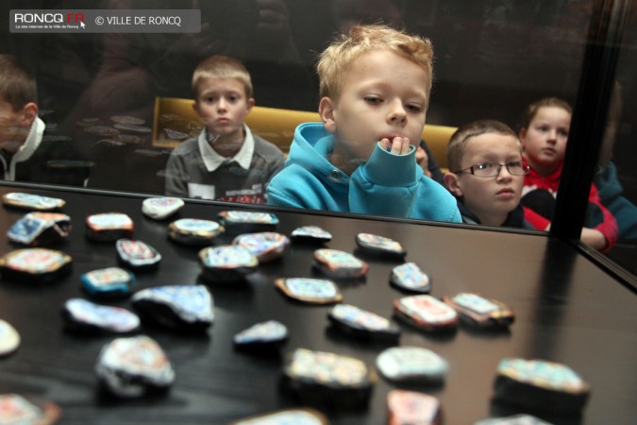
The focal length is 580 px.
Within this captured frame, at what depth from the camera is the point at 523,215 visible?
4.14 ft

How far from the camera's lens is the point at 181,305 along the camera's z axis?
57 cm

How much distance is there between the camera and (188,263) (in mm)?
750

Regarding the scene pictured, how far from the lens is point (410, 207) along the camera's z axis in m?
1.16

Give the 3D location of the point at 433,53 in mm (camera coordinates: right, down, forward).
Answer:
(231, -319, 1156)

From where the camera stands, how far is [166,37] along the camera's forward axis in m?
1.22

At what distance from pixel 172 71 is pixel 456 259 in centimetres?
75

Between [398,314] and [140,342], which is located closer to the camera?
[140,342]

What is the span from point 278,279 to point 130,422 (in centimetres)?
31

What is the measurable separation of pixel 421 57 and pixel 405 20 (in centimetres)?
8

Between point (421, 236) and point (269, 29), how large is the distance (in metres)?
0.54

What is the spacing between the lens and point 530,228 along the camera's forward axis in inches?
47.3

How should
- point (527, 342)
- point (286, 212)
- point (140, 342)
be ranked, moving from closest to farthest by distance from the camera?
point (140, 342)
point (527, 342)
point (286, 212)

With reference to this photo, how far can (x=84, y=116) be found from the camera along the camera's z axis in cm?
134

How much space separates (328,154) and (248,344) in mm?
689

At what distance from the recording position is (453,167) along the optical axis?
1.24 m

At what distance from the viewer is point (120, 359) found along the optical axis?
0.48 m

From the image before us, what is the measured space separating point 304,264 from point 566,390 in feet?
1.22

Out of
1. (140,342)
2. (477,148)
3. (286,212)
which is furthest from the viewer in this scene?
(477,148)

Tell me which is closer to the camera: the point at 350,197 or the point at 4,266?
the point at 4,266

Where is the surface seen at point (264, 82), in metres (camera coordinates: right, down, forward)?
(-0.11, -0.28, 1.23)

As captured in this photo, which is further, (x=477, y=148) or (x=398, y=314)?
(x=477, y=148)

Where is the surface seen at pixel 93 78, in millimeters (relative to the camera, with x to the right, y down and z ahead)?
(-507, -302, 1304)
